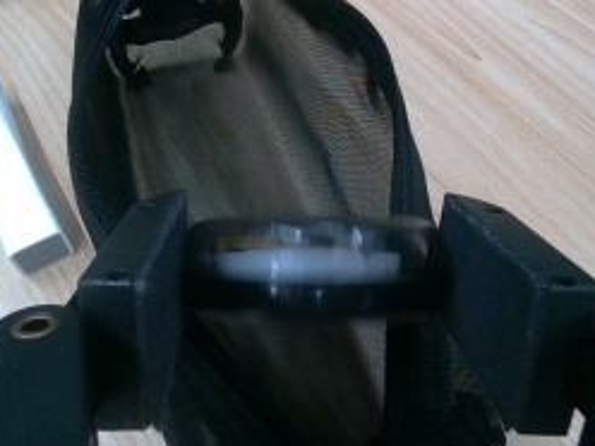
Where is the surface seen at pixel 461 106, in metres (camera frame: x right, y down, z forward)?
(0.077, -0.055, 0.249)

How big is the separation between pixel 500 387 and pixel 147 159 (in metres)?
0.168

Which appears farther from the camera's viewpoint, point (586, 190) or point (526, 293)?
point (586, 190)

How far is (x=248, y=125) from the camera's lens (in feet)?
0.743

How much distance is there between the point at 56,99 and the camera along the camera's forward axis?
22.8 centimetres

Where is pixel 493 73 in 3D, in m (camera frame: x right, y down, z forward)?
(0.096, -0.075, 0.263)

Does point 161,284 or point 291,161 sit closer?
point 161,284

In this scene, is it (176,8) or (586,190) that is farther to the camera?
(586,190)

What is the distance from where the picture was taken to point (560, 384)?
7.6 centimetres

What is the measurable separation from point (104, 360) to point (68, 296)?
12.5cm

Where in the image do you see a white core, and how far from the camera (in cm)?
[310,272], 9.0 cm

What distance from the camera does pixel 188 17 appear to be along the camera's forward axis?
214 millimetres

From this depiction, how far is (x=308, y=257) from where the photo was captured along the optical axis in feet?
0.297

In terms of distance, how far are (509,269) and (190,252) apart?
0.053 meters

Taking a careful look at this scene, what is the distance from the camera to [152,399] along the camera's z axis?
7.5 cm

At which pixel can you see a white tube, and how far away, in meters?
[3, 169], 0.182 meters

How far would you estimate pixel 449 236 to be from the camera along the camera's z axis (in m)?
0.100

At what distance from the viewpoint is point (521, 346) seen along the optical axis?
7.7 centimetres

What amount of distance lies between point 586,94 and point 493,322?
0.731 ft
